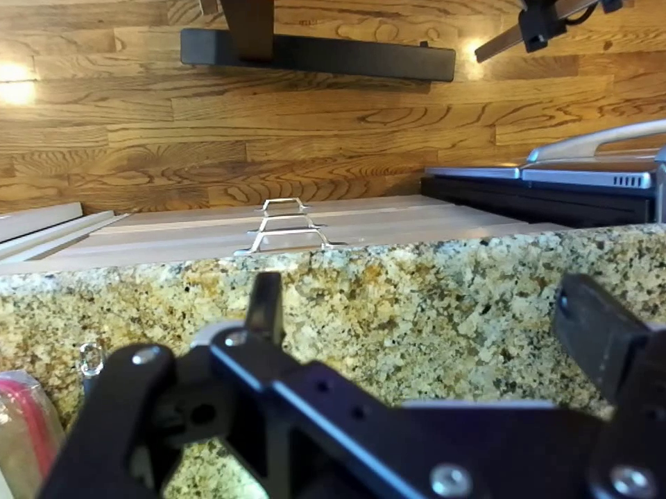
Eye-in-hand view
> Checking: how far is the spot at pixel (349, 433) from my camera right now in inches? Leave out the unit.
3.2
> Checking: how far is the spot at pixel (581, 477) from my camera right now in inches? Leave out the unit.
3.1
> Checking: how far is the spot at pixel (126, 312) from my camera right now in inches? Leave out the unit.
17.9
> Checking: how far is the spot at pixel (25, 265) from my camera right now in inches? Leave out the unit.
19.1
> Checking: how far is the spot at pixel (377, 73) from my camera right now in inches? Leave out the unit.
48.4
> Checking: how far is the spot at pixel (197, 263) from my camera right now in inches? Leave out the unit.
18.0
> Can you measure the spot at pixel (377, 73) to the spot at pixel (126, 312) in inches? Leave out the unit.
37.7
> What distance separates the spot at pixel (657, 213) from the camera in inches? Leave out the unit.
19.6
